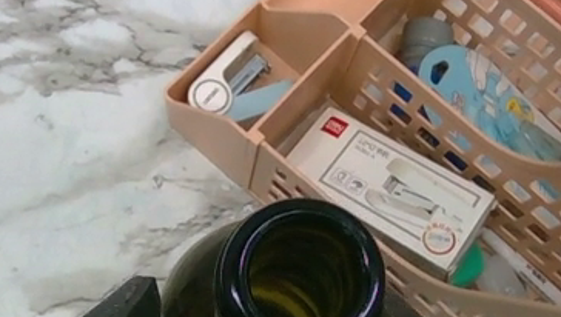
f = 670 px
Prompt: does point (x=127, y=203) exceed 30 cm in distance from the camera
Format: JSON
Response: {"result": true}

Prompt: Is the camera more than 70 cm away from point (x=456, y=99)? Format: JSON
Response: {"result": false}

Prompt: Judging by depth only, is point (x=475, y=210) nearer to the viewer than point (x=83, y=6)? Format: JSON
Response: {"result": true}

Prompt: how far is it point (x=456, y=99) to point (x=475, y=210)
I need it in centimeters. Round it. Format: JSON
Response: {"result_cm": 8}

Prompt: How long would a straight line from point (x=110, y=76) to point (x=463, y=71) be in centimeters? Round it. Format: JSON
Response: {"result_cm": 22}

